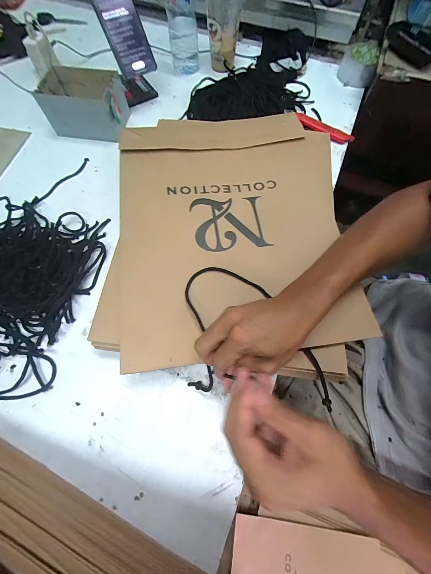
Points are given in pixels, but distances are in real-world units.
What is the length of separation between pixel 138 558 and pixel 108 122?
0.665m

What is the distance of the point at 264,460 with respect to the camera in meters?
0.179

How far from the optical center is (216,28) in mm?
529

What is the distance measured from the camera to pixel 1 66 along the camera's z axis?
60.7 centimetres

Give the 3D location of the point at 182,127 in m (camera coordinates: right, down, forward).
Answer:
(-0.062, -0.299, 0.452)

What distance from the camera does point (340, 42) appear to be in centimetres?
60.0

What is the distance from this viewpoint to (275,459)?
182 mm

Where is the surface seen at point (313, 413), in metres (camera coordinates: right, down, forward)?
(0.156, 0.202, 0.387)

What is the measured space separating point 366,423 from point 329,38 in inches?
33.57

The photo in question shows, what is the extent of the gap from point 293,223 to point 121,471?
0.411 meters

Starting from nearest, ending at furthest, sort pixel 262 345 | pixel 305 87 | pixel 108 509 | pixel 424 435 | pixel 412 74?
1. pixel 262 345
2. pixel 108 509
3. pixel 424 435
4. pixel 412 74
5. pixel 305 87

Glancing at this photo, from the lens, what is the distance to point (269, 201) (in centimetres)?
40.1

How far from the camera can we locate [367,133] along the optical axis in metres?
0.598

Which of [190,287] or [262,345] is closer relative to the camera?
[262,345]

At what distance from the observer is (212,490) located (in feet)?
0.942

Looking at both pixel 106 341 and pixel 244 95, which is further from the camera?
pixel 244 95

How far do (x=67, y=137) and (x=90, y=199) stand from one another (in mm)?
187

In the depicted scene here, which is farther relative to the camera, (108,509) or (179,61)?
(179,61)

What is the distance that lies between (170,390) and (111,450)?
0.320ft

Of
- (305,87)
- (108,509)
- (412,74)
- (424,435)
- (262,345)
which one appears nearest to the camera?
(262,345)

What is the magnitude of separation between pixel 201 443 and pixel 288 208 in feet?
1.195

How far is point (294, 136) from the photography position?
0.436 meters

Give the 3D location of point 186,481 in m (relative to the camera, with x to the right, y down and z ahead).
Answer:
(-0.034, 0.233, 0.290)
